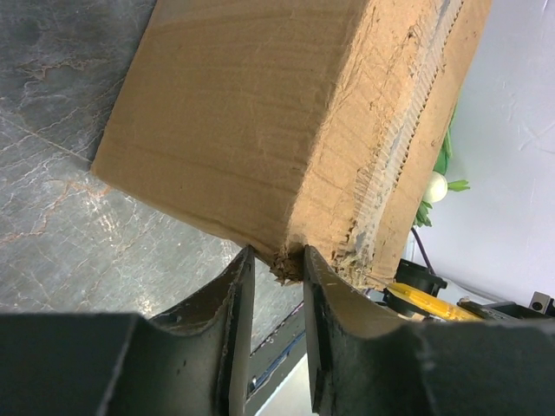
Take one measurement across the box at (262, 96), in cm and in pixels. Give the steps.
True size ≈ 22.5 cm
Opposite edges: (137, 51), (435, 159)
Size in the image = √((435 - 137)² + (159 - 51)²) = 317 px
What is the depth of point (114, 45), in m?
0.225
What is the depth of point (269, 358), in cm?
49.0
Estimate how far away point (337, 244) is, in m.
0.176
